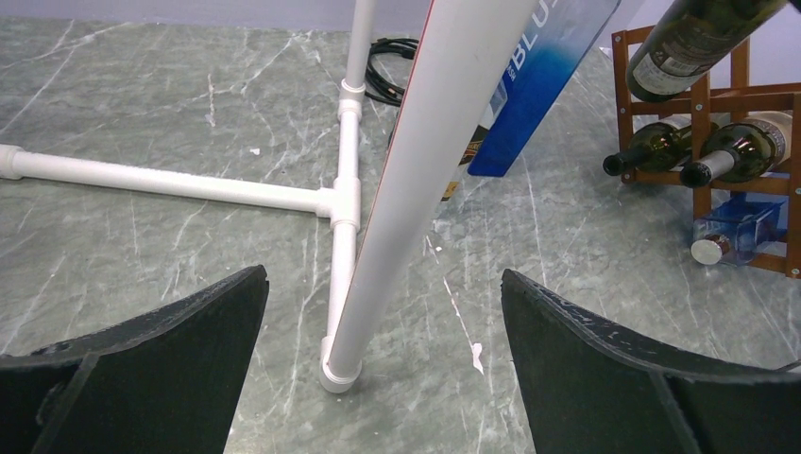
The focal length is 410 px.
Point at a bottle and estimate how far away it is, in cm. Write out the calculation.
Pixel: (746, 148)
Opposite edges: (726, 125), (749, 179)
Apparent span = √((749 − 726)² + (179 − 125)²) = 59 px
Physical span ≈ 7.1 cm
Depth = focal length × physical span / apparent span = 410 × 7.1 / 59 = 49.3 cm
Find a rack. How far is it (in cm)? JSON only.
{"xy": [743, 98], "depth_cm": 49.7}
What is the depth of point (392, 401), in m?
0.385
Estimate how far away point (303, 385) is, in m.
0.374
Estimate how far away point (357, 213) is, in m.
0.463
